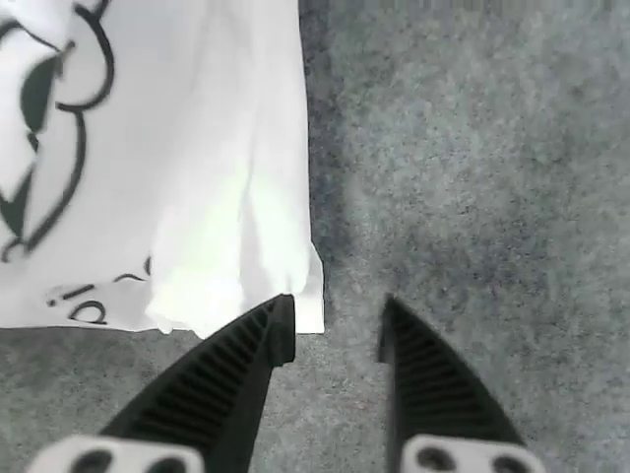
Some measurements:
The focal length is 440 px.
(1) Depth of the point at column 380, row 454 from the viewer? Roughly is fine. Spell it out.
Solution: twenty-four centimetres
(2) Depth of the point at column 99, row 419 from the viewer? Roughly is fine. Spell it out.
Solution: twenty-two centimetres
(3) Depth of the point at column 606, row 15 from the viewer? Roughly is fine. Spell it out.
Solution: eighteen centimetres
